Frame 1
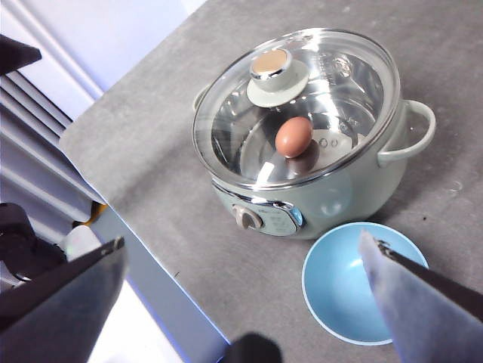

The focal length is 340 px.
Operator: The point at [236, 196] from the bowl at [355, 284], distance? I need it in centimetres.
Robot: Roughly 16.4 cm.
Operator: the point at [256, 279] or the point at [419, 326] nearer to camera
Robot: The point at [419, 326] is closer.
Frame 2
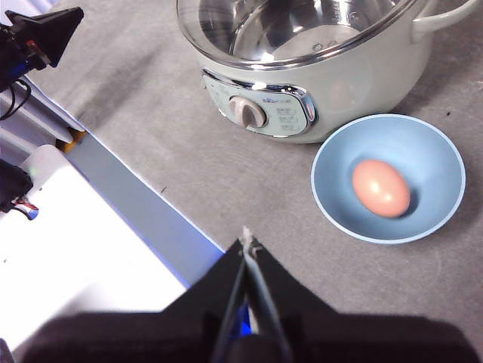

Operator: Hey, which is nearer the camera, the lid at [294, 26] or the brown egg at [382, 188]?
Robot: The brown egg is closer.
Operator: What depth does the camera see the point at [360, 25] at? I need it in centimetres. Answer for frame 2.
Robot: Depth: 40.9 cm.
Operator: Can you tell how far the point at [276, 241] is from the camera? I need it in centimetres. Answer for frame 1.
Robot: Estimated at 45.5 cm.
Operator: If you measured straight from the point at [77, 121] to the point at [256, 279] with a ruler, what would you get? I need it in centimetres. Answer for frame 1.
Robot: Looks like 63.5 cm.
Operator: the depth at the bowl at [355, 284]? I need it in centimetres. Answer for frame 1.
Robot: Roughly 37.8 cm.
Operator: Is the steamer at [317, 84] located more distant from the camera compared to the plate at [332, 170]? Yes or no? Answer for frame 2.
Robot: No.
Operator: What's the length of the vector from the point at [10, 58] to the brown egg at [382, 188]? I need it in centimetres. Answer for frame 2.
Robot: About 42.7 cm apart.
